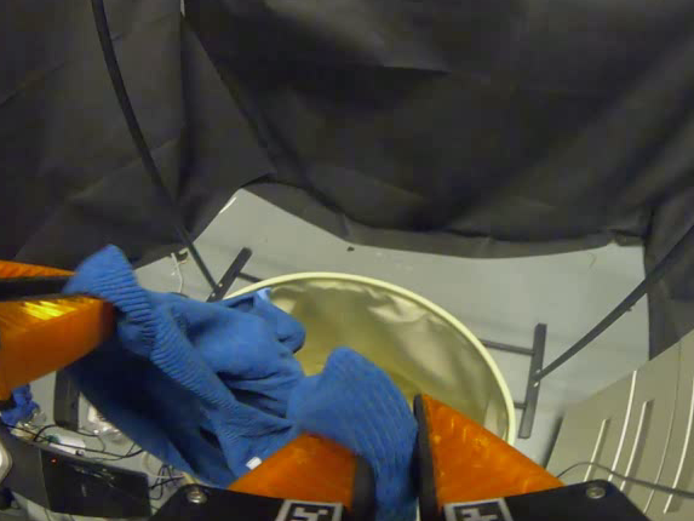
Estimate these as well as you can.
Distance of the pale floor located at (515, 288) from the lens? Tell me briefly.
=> I'd estimate 1035 mm.
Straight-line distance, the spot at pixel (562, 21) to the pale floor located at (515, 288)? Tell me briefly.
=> Looks like 806 mm.
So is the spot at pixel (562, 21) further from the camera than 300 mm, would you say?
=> yes
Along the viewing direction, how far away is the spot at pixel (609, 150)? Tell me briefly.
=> Depth: 697 mm.
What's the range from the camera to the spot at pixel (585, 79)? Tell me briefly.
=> I'd estimate 568 mm.
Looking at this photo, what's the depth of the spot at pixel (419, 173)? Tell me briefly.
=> 954 mm from the camera.
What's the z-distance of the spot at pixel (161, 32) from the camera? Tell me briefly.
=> Roughly 699 mm.
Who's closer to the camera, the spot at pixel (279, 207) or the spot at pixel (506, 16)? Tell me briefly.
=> The spot at pixel (506, 16) is closest.
